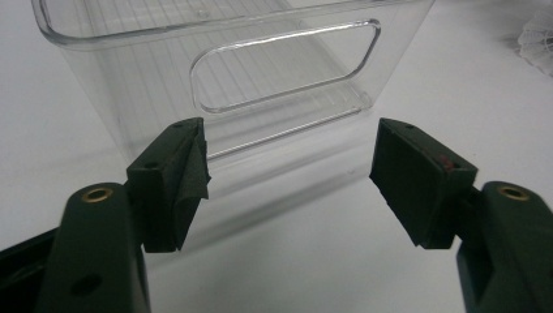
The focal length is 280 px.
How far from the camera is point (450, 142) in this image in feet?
0.613

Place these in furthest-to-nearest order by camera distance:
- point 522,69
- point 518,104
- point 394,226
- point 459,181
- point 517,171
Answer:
point 522,69 → point 518,104 → point 517,171 → point 394,226 → point 459,181

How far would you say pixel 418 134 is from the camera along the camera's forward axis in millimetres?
91

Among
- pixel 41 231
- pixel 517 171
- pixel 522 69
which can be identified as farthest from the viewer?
pixel 522 69

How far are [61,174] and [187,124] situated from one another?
83 mm

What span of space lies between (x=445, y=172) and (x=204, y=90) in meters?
0.147

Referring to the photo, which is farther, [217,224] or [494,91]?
[494,91]

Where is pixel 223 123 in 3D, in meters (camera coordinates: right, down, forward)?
(-0.032, -0.020, 0.168)

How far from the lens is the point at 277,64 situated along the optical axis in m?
0.204

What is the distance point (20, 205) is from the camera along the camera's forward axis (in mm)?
128

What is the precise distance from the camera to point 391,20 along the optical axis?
0.414 feet

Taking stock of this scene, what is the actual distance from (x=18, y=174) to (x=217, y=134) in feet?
0.318

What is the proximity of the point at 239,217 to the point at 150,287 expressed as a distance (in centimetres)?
4.8

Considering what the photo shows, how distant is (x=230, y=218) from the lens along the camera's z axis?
139 millimetres

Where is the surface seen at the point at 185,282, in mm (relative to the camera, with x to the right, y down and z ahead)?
(-39, 54, 121)

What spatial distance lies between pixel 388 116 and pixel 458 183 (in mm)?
127

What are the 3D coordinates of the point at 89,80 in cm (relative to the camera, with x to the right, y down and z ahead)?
(-5.8, -2.4, 8.7)

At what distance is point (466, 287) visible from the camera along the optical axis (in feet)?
0.225

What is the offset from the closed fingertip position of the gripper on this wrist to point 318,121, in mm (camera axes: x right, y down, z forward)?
(22, -17, 71)

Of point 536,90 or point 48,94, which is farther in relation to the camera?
point 536,90

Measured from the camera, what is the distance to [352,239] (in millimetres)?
142

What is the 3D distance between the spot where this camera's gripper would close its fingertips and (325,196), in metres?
0.056

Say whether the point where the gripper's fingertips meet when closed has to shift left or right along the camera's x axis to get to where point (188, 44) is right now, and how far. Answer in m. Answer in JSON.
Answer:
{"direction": "left", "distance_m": 0.033}

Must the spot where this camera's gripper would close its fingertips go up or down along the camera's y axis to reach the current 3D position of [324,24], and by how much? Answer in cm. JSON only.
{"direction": "up", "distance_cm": 4.6}

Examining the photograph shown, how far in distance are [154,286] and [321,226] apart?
81 mm

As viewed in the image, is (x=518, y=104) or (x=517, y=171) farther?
(x=518, y=104)

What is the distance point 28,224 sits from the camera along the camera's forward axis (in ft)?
0.408
